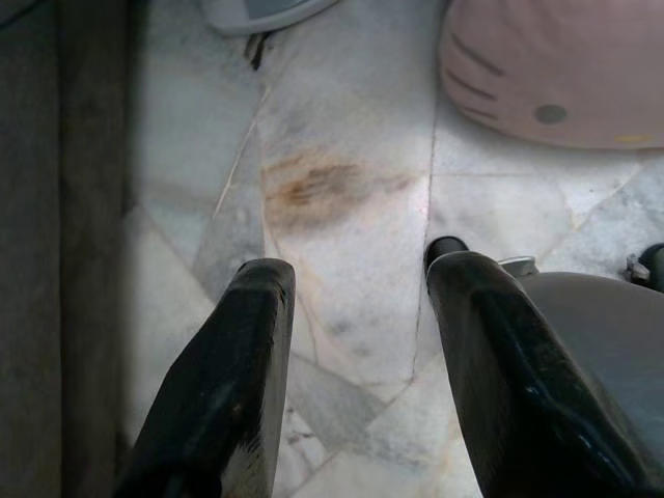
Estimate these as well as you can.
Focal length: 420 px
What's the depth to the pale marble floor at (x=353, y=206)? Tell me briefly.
Approximately 65.0 cm.
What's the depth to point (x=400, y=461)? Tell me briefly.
Approximately 63.8 cm.
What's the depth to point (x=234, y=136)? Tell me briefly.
Approximately 68.6 cm.
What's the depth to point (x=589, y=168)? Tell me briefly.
Approximately 59.9 cm.
